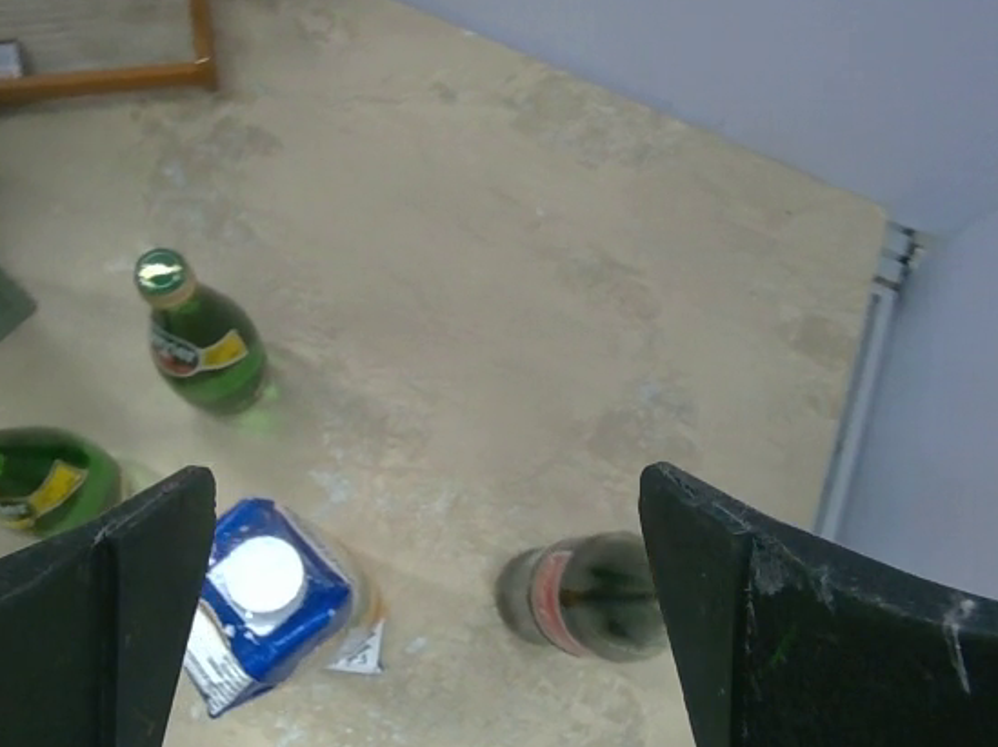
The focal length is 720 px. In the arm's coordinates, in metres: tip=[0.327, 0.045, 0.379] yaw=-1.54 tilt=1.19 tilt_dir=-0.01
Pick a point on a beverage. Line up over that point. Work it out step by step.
Beverage: at (575, 595)
Where the gripper would land: (385, 573)
Offset right in the image ≈ 0.084 m
Offset up in the image ≈ -0.020 m
Image right, in the arm's axes = (cos(yaw), sin(yaw)) = (cos(-1.54), sin(-1.54)) = (0.031, -1.000)
Image up, in the arm's axes = (-sin(yaw), cos(yaw)) = (1.000, 0.031)
Move = offset right · image right + offset up · image up = 0.084 · (0.031, -1.000) + (-0.020) · (1.000, 0.031) = (-0.017, -0.085) m
New position = tip + move = (0.327, 0.045) + (-0.017, -0.085) = (0.310, -0.040) m
Distance to move = √((-0.017)² + (-0.085)²) = 0.087 m
Lined up before the move (within 0.02 m)? 0.087 ≥ 0.02, so no
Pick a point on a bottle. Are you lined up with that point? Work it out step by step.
Bottle: at (208, 349)
Where the gripper would land: (385, 573)
Offset right in the image ≈ -0.105 m
Offset up in the image ≈ 0.118 m
Image right, in the arm's axes = (cos(yaw), sin(yaw)) = (cos(-1.54), sin(-1.54)) = (0.031, -1.000)
Image up, in the arm's axes = (-sin(yaw), cos(yaw)) = (1.000, 0.031)
Move = offset right · image right + offset up · image up = -0.105 · (0.031, -1.000) + 0.118 · (1.000, 0.031) = (0.115, 0.109) m
New position = tip + move = (0.327, 0.045) + (0.115, 0.109) = (0.442, 0.154) m
Distance to move = √(0.115² + 0.109²) = 0.158 m
Lined up (within 0.02 m)? 0.158 ≥ 0.02, so no
